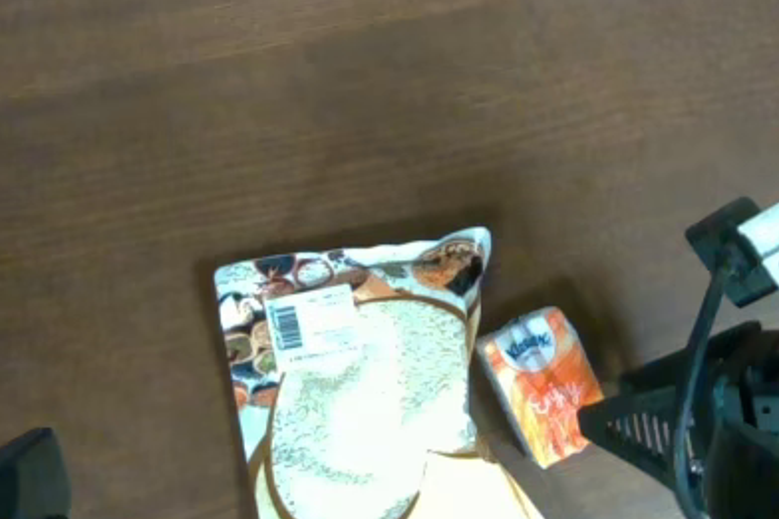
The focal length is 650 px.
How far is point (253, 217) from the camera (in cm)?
37.6
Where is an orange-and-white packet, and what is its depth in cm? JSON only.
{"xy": [533, 356], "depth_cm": 35.1}
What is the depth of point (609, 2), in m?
0.425
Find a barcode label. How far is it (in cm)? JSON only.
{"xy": [312, 317], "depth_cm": 35.8}
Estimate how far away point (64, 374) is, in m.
0.350
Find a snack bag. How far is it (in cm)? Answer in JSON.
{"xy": [392, 510], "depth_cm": 34.1}
